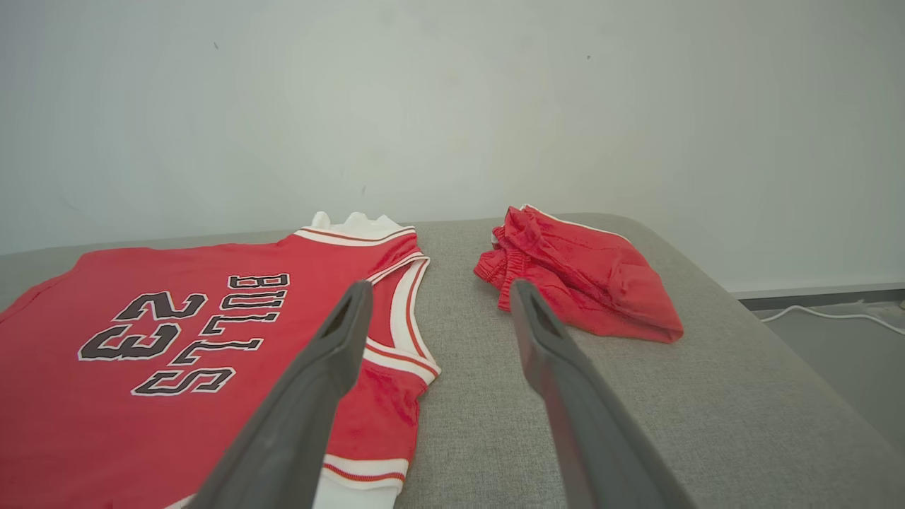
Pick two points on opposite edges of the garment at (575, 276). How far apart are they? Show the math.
Physical size ~ 16.0 cm
Opposite edges: (492, 250), (673, 308)
Apparent size = sqrt((673 - 492)**2 + (308 - 250)**2) = 190 px
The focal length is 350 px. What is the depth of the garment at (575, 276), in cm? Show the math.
Depth = focal length * physical size / apparent size = 350 * 16.0 / 190 = 29.5 cm
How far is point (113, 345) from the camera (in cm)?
27.5
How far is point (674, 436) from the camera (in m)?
0.22
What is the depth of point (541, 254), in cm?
30.5
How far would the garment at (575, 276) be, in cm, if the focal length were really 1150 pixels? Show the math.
Depth = focal length * physical size / apparent size = 1150 * 16.0 / 190 = 96.8 cm
